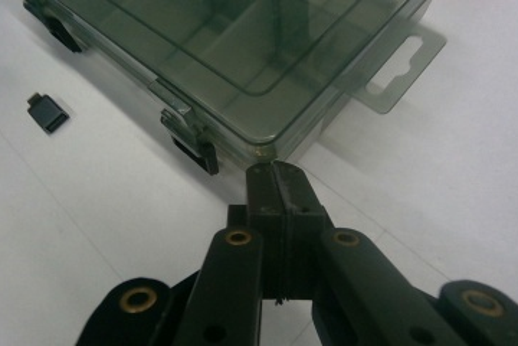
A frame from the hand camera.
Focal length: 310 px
- Trimming the image upward from its lower edge, which of the lid or the small dark block near column 46, row 111 is the last to be trimmed off?
- The lid.
- If a divider is placed between the small dark block near column 46, row 111 and the lid, on which side of it in the image does the small dark block near column 46, row 111 end up, right or left?
- Left.
- Suppose the image is cut down the middle and the two halves trade places. Would the small dark block near column 46, row 111 then sit in the left-hand half?
- No.
